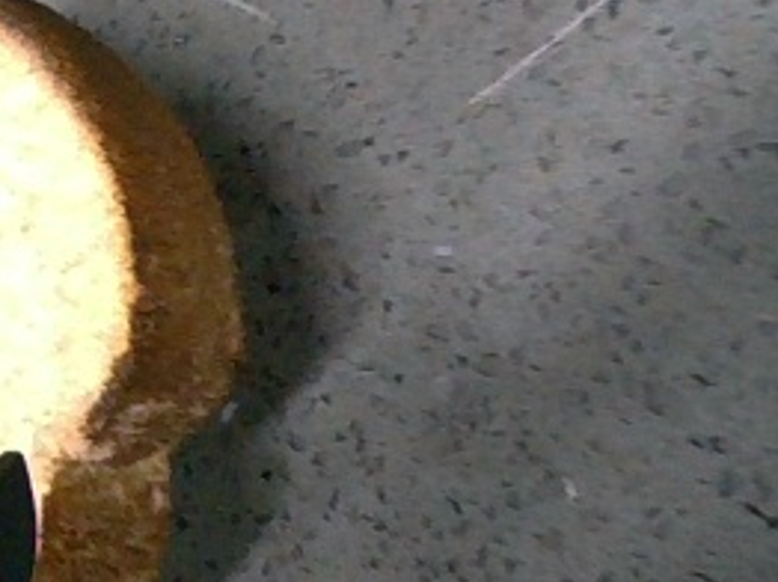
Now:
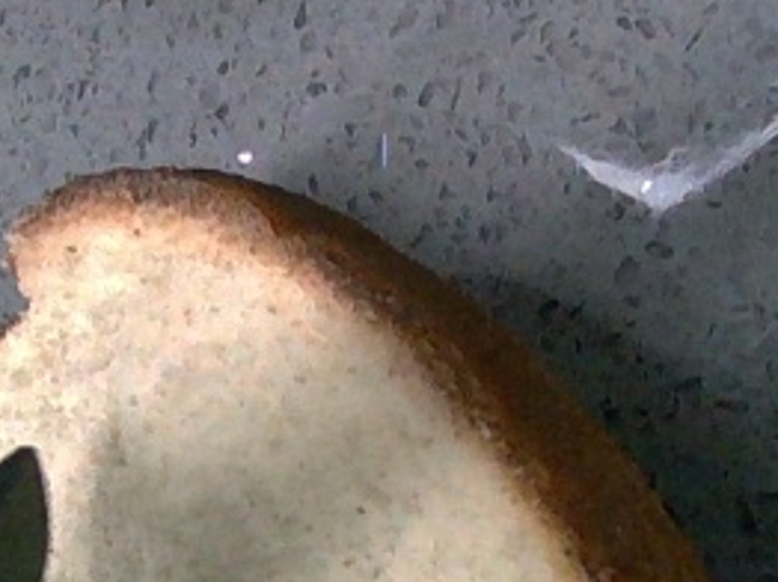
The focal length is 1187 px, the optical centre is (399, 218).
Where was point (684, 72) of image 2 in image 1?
out of view
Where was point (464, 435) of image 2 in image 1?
[58, 95]
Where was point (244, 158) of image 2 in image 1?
hidden
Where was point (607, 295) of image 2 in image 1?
[245, 72]
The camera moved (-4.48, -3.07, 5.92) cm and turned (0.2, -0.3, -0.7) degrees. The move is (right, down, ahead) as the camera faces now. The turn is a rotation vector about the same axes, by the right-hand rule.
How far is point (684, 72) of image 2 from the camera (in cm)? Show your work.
Match in image 1: out of view, so can't triangulate
Estimated depth ≈ 12.7 cm
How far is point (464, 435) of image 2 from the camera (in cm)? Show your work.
Match in image 1: (58, 95)
Lens distortion: small
Corrected for the turn = (58, 95) rotated by (-0.2, 0.3, 0.7) degrees = (66, 95)
Disparity in x = 66 - 464 = -398 px
Pixels from centre = 66 - 399 = -333 px
Depth = (focal length * move right - pixels from centre * move ahead) / disparity = (1187 * (-4.48) - (-333) * 5.92) / (-398) = (-5317.76 - (-1971.36)) / (-398) = -3346.4 / (-398) = 8.4 cm
